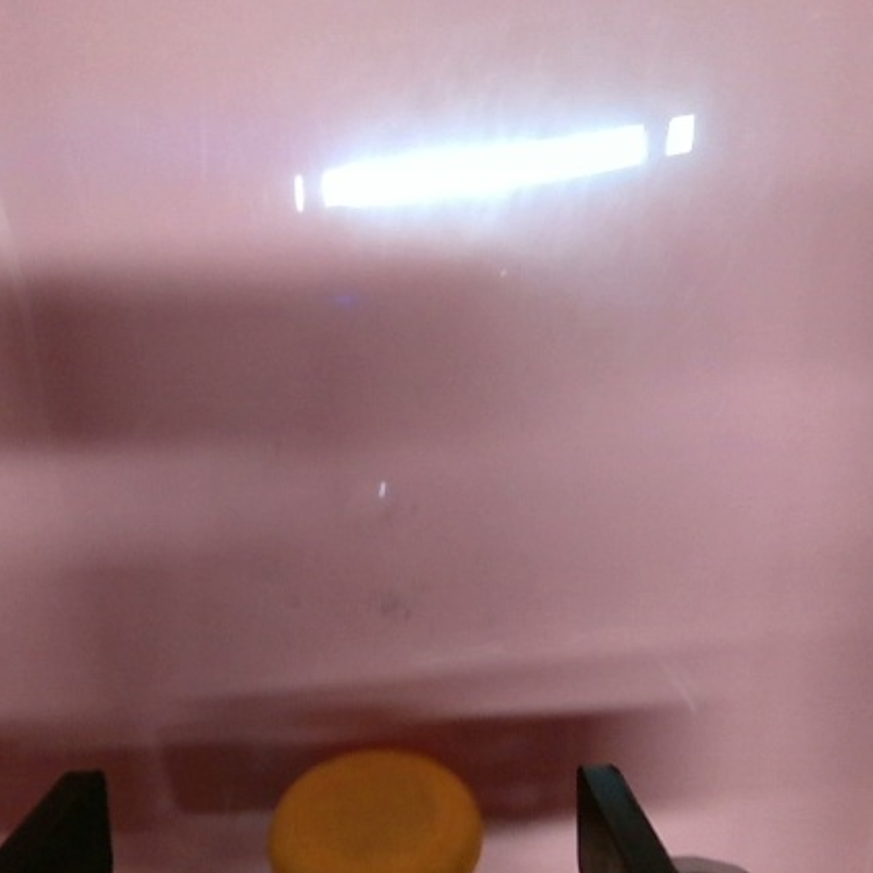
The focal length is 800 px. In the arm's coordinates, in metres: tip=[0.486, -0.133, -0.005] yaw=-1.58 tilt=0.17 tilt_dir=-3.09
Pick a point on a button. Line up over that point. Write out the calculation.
Button: pixel (377, 830)
Where the gripper would land: (345, 787)
Offset right in the image ≈ 0.007 m
Offset up in the image ≈ 0.008 m (as if seen from straight overhead; perspective puts the point's pixel below the landing spot)
Image right, in the arm's axes = (cos(yaw), sin(yaw)) = (cos(-1.58), sin(-1.58)) = (-0.009, -1.000)
Image up, in the arm's axes = (-sin(yaw), cos(yaw)) = (1.000, -0.009)
Move = offset right * image right + offset up * image up = 0.007 * (-0.009, -1.000) + 0.008 * (1.000, -0.009) = (0.008, -0.007) m
New position = tip + move = (0.486, -0.133) + (0.008, -0.007) = (0.494, -0.140) m
Distance to move = sqrt(0.008^2 + (-0.007)^2) = 0.011 m
Lined up to begin with (within 0.02 m)? 0.011 < 0.02, so yes
